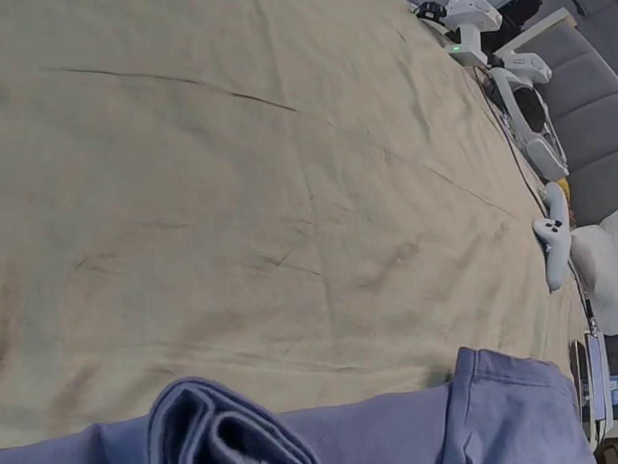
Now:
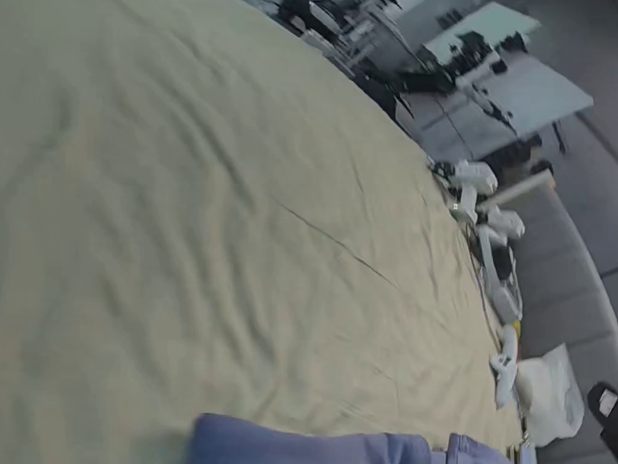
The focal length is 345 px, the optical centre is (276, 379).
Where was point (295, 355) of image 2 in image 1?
[57, 279]
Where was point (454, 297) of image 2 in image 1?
[466, 142]
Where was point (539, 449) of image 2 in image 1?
[609, 339]
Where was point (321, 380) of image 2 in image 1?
[121, 309]
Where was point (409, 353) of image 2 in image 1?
[374, 217]
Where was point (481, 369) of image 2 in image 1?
[521, 237]
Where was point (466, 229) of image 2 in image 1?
[476, 73]
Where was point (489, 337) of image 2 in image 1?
[529, 196]
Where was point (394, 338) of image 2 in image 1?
[333, 196]
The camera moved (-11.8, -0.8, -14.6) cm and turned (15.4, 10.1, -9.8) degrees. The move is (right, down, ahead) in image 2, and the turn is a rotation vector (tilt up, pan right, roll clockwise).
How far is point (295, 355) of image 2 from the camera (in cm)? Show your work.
Match in image 1: (57, 279)
Lens distortion: too large to triangulate
Depth ≈ 25.6 cm
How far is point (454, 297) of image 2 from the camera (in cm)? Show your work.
Match in image 1: (466, 142)
Lens distortion: too large to triangulate
Depth ≈ 58.9 cm
